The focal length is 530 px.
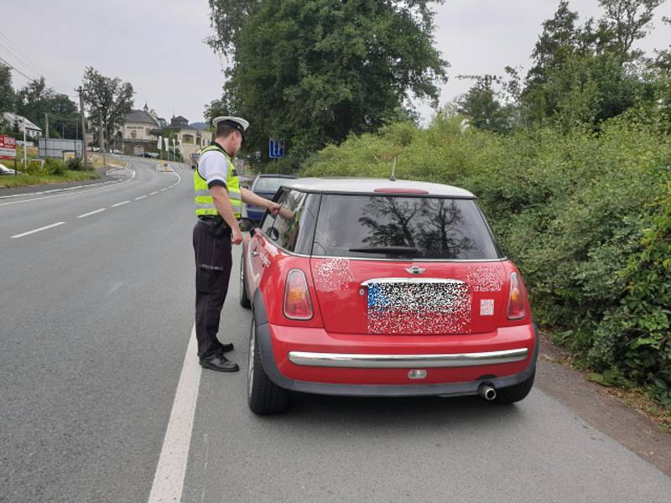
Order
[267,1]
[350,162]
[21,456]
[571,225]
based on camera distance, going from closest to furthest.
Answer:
[21,456] → [571,225] → [350,162] → [267,1]

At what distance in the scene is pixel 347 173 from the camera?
16.2 metres

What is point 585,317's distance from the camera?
184 inches

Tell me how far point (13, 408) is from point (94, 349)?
1.21 meters

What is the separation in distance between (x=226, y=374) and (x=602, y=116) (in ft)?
61.2

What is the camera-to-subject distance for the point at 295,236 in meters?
3.37

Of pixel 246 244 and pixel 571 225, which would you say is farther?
pixel 246 244

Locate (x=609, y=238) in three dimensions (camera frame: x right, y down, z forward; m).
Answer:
(2.38, -0.11, 4.65)

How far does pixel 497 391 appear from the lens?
3566 mm

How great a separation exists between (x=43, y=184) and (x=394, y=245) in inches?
1395

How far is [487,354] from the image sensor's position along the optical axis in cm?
314

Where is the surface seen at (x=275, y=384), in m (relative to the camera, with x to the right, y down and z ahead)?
(-0.35, 0.78, 3.15)

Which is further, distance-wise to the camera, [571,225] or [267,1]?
[267,1]

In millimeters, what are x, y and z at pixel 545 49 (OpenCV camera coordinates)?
(17221, -16603, 43781)

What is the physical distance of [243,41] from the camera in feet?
96.9

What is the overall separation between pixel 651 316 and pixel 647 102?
755 centimetres

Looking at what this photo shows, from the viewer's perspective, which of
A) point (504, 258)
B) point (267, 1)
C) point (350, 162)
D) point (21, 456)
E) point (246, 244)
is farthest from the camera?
point (267, 1)

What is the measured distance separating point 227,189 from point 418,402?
212 cm

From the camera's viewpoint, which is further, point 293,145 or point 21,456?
point 293,145

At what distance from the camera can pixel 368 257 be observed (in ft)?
10.3

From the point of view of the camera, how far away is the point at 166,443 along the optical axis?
2955 mm

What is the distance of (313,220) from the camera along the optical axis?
130 inches

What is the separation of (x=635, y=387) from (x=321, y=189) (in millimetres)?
2780
